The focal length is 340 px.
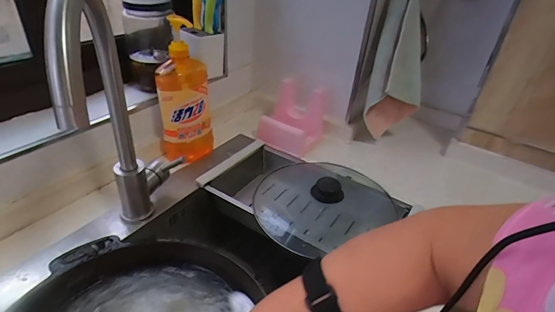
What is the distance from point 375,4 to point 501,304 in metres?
0.588

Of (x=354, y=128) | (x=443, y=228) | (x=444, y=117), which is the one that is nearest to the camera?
(x=443, y=228)

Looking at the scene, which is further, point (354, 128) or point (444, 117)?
point (444, 117)

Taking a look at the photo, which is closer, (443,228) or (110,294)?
(443,228)

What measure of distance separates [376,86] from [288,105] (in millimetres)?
234

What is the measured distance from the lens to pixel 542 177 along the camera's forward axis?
2.294 ft

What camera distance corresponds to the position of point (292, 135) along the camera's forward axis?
0.755 m

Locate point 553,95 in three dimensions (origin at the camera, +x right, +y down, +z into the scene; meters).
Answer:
(0.516, -0.113, 0.629)

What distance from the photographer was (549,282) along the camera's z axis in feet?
0.659

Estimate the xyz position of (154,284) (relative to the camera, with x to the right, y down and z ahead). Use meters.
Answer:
(-0.182, 0.191, 0.499)

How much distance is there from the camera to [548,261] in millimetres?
201

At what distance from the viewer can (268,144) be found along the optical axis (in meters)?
0.787

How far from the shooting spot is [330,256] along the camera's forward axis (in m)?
0.333

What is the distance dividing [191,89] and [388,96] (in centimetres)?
41.7

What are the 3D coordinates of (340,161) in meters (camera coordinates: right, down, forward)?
(0.138, 0.011, 0.732)

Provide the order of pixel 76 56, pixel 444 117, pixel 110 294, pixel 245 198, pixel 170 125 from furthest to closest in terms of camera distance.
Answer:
pixel 444 117, pixel 245 198, pixel 170 125, pixel 110 294, pixel 76 56

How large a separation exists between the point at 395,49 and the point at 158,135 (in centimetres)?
52.7

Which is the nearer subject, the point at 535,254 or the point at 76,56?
the point at 535,254

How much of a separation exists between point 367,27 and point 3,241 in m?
0.724

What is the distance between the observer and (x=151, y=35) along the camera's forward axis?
2.063ft

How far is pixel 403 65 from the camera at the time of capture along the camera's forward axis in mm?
746

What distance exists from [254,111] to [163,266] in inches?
19.82

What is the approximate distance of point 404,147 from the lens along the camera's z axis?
83.9 centimetres
